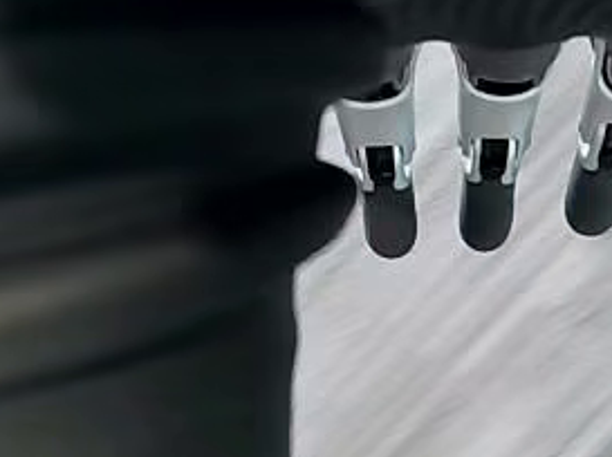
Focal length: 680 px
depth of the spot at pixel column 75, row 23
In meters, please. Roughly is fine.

0.05

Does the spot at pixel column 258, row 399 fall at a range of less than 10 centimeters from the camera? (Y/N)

Y

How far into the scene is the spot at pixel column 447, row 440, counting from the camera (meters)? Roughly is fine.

0.56

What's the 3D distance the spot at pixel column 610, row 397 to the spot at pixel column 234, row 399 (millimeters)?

522

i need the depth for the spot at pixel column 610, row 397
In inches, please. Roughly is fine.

20

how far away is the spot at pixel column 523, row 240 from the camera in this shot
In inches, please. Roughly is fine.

23

